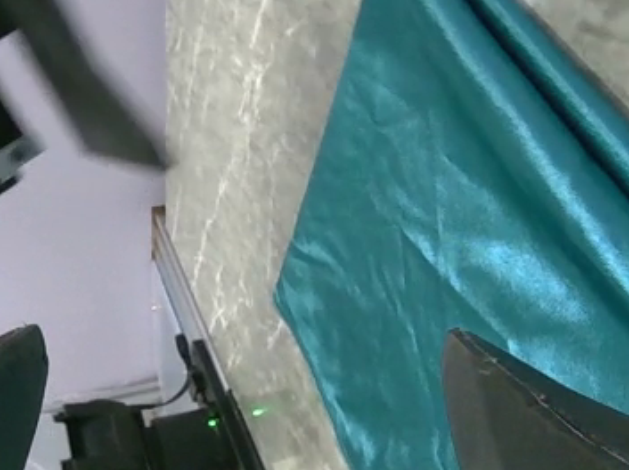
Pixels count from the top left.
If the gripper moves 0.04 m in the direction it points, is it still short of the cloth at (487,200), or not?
Yes.

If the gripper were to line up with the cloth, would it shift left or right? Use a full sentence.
With respect to the fingers, the cloth is located on the right.

